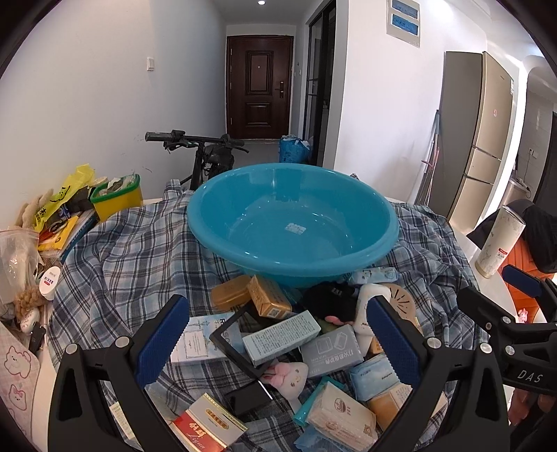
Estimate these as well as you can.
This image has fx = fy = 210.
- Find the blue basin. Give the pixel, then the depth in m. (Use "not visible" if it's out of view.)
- <292, 223>, 0.45 m
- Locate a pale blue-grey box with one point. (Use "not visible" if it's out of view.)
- <281, 336>
